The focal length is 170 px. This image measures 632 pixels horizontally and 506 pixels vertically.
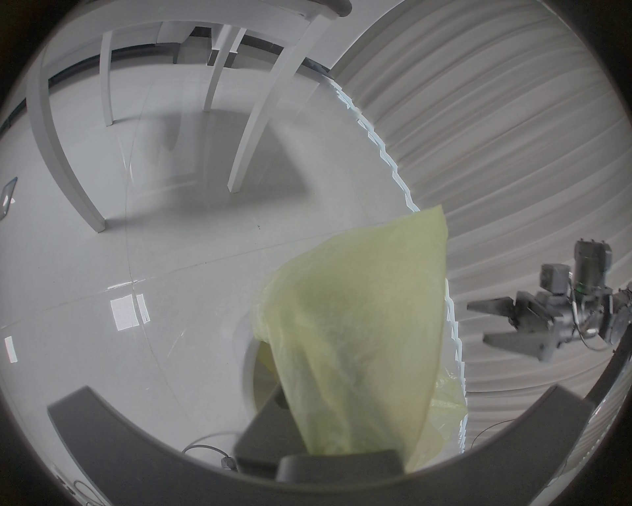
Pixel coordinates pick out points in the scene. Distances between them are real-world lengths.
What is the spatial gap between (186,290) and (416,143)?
1.536 meters

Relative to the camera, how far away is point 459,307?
1.026 metres

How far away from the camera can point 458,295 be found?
1.028m

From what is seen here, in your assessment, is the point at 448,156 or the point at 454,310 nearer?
the point at 448,156

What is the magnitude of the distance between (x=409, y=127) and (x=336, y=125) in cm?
60.8

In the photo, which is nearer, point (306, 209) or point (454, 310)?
point (306, 209)

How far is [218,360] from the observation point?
0.910 ft

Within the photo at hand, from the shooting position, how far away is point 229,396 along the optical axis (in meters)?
0.260

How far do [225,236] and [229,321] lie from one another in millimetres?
189

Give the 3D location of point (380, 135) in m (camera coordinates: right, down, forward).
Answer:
(0.529, -0.987, 1.192)

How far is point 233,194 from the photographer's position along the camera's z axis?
0.405 m

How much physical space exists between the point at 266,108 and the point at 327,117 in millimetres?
913

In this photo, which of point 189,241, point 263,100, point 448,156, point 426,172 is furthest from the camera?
point 426,172

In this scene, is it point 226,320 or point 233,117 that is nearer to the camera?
point 226,320

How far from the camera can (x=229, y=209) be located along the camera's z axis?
1.275 feet

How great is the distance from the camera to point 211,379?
0.255m

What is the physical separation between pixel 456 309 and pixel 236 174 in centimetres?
155.7

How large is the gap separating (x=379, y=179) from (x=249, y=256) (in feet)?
2.994

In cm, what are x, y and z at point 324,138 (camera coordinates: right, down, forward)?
(3.8, -58.4, 75.7)

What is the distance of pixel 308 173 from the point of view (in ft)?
1.955

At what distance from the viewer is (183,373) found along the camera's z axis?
23.0cm

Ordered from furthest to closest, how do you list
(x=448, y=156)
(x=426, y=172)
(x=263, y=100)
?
(x=426, y=172), (x=448, y=156), (x=263, y=100)

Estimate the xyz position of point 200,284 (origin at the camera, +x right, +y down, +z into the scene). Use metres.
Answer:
(-0.239, 0.062, 0.306)
